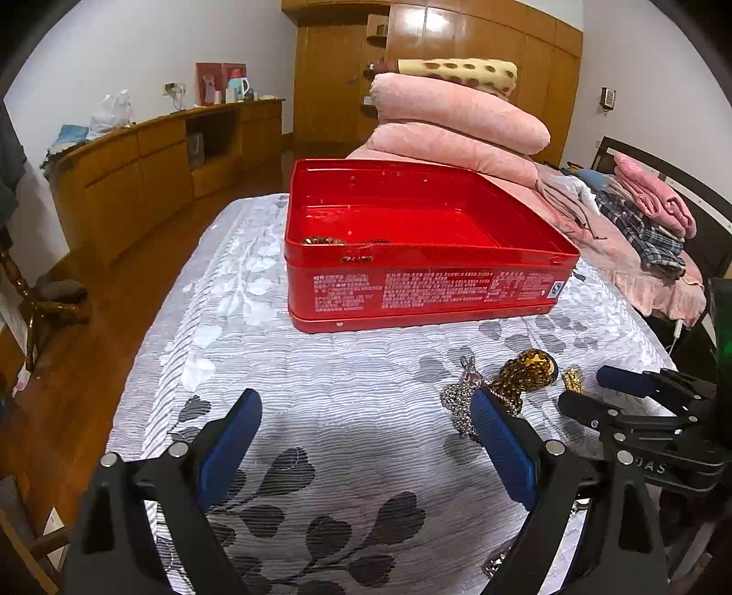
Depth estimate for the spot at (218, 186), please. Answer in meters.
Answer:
1.611 meters.
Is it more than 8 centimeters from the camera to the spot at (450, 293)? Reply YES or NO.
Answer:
YES.
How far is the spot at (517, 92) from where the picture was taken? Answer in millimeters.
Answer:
2089 millimeters.
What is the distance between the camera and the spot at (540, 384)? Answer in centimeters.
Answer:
16.2 centimeters.
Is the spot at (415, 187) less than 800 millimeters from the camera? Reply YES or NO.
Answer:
YES.
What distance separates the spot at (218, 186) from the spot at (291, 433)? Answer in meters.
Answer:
2.000 meters.
